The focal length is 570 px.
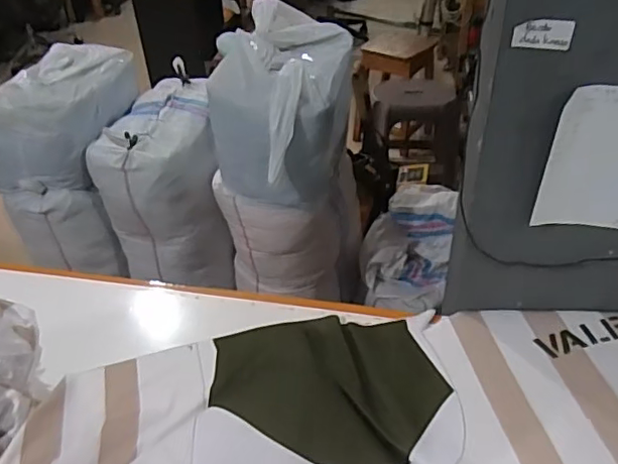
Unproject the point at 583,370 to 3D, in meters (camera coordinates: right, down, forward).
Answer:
(0.381, 0.193, 0.798)

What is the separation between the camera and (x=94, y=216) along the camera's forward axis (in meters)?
1.621

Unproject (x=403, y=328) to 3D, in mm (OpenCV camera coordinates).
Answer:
(152, 155, 920)

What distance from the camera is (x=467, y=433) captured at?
2.510ft

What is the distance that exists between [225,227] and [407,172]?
2.838ft

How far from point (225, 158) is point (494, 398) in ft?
2.970

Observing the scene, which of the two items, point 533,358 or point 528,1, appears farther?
point 533,358

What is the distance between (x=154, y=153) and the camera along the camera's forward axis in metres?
1.462

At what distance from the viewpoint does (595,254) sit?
813 millimetres

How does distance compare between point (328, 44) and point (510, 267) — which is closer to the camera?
point (510, 267)

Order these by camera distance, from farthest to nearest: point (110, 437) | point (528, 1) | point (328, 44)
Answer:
point (328, 44)
point (110, 437)
point (528, 1)

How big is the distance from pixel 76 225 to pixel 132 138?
0.332 meters

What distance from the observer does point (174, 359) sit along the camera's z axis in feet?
2.942

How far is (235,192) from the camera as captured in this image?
1486 mm

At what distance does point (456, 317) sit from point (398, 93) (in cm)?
158.9

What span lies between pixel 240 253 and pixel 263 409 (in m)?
0.844

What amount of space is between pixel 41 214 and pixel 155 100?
45.4 centimetres

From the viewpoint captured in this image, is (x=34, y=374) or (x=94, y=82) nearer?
(x=34, y=374)

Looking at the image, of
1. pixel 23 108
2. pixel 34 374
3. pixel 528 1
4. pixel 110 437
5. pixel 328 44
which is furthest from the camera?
pixel 328 44

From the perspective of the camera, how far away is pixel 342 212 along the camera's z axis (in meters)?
1.654

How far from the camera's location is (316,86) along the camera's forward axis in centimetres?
132.7

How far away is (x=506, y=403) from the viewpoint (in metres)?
0.787

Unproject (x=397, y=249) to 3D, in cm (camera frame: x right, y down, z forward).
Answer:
(28.4, 5.6, 182.8)
